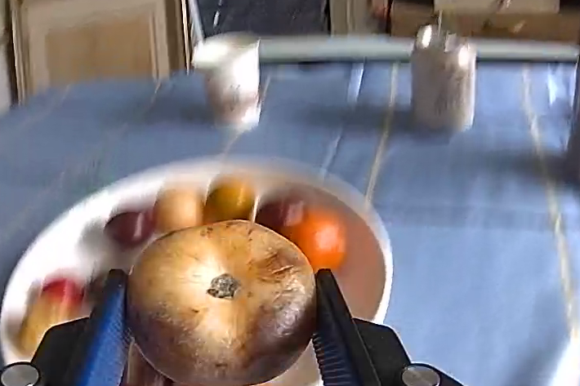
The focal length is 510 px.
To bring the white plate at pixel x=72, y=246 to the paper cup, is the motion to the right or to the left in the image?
right
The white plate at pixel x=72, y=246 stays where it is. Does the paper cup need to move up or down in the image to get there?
down
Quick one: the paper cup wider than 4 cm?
yes
